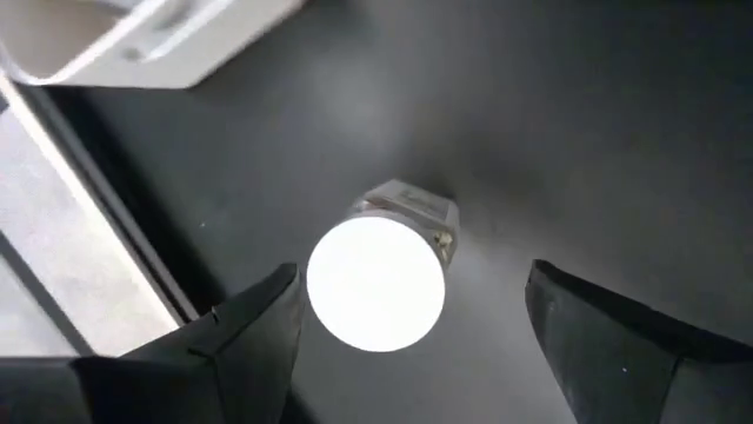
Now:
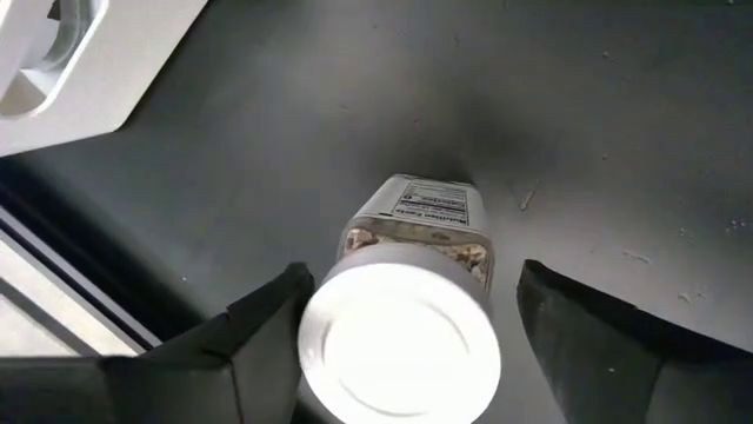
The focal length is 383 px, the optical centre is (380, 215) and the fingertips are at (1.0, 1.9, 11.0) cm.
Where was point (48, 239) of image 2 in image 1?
[107, 175]
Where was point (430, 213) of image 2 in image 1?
[422, 206]
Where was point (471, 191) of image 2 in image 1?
[452, 205]
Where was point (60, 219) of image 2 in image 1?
[116, 157]
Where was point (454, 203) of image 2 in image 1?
[438, 207]
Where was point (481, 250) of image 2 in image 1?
[449, 238]
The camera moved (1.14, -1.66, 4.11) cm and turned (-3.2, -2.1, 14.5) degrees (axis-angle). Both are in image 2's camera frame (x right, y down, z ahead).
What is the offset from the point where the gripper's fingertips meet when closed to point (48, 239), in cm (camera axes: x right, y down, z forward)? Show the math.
In image 1: (107, 175)
Lens distortion: small
Without the rotation = (107, 175) rotated by (3.2, 2.1, -14.5) degrees = (123, 221)
Parallax in x = 123 - 48 = 75 px
Pixels from centre = 123 - 380 = -257 px
Depth = (focal length × move right - pixels from centre × move ahead) / parallax = (383 × 1.14 - (-257) × 4.11) / 75 = (436.62 - (-1056.27)) / 75 = 1492.89 / 75 = 19.9 cm
Right of the camera ≈ -17.5 cm
Down from the camera ≈ 1.3 cm
Offset = (right, down, depth) - fingertips = (-17.5, 1.3, 19.9) - (1.0, 1.9, 11.0) = (-18.5, -0.6, 8.9) cm
If I closed now, would that point be between the fingertips? no
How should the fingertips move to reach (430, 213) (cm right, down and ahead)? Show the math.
In image 1: (422, 206)
Lens distortion: small
Without the rotation = (422, 206) rotated by (3.2, 2.1, -14.5) degrees = (430, 173)
Parallax in y = 173 - 213 = -40 px
Pixels from centre = 173 - 215 = -42 px
Depth = (focal length × move down - pixels from centre × move ahead) / parallax = (383 × (-1.66) - (-42) × 4.11) / (-40) = (-635.78 - (-172.62)) / (-40) = -463.16 / (-40) = 11.6 cm
Right of the camera = (x - centre x) × depth / focal length = (430 - 380) × 11.6 / 383 = 1.5 cm
Down from the camera = (y - centre y) × depth / focal length = (213 - 215) × 11.6 / 383 = -0.1 cm
Offset = (right, down, depth) - fingertips = (1.5, -0.1, 11.6) - (1.0, 1.9, 11.0) = (0.5, -2.0, 0.6) cm
If I closed now, would that point be between the fingertips? maybe
